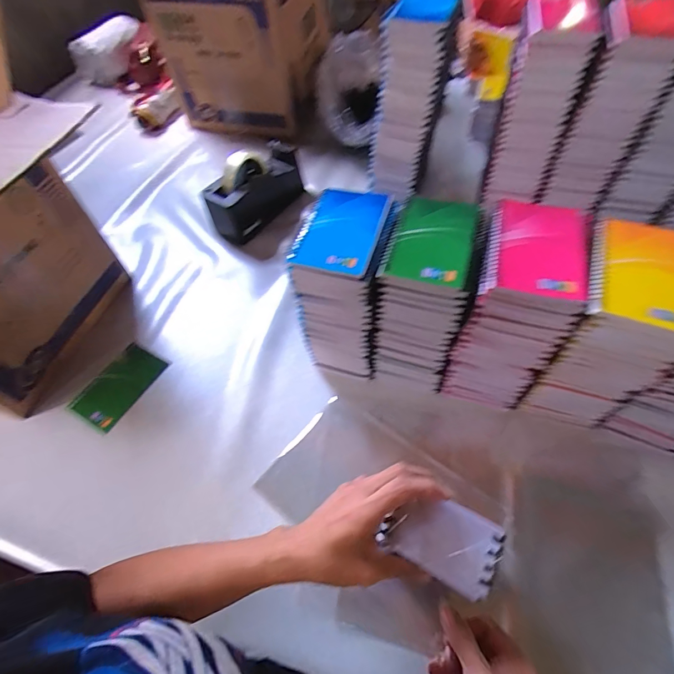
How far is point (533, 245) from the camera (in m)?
0.386
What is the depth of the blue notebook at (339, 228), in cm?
43.8
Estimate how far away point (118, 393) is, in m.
0.577
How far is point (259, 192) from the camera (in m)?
0.695
